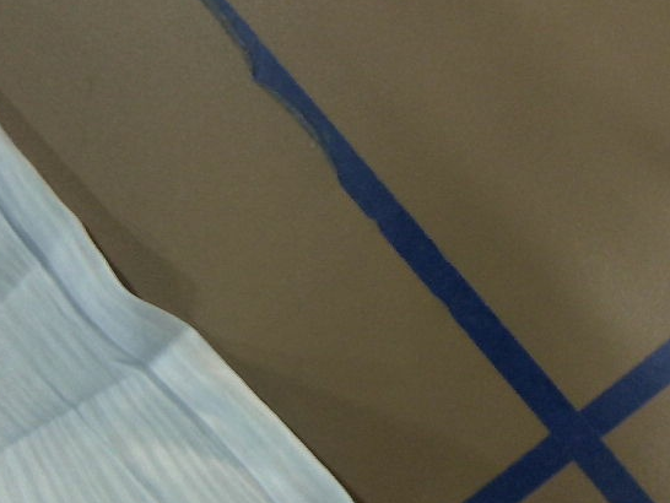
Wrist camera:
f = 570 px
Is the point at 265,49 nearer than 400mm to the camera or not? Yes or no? yes
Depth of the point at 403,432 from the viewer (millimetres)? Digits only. 173
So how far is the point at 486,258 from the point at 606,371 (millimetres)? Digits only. 48
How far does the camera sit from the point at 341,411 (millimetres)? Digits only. 174
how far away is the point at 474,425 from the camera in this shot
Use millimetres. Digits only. 171
